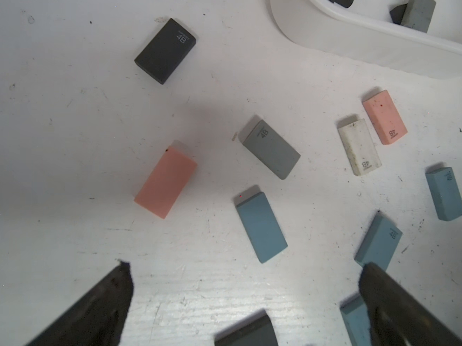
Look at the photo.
You're trying to reach the black eraser at <159, 59>. Move left or right? -> Left
Check the distance from my fingertips to the blue eraser at <441, 179>. No need to be exact. Say it as you would aloud. -> Twenty-four centimetres
What up/down adjustment of the end effector, in its own frame, centers it on the black eraser at <159, 59>? No need to be exact. Say it as you would aloud. -> Up by six centimetres
What is the projected distance from the fingertips to the salmon eraser at <166, 182> along the approach direction? No need to be exact. Say it as you would aloud. -> Eight centimetres
What forward distance along the gripper's axis separates the fingertips from the black eraser at <159, 59>? No need to be exact. Say it as you would aloud. -> Thirteen centimetres
Do you know how far the fingertips are from the grey-blue eraser at <257, 216>? No need to be exact. Say it as you would aloud. -> Nine centimetres
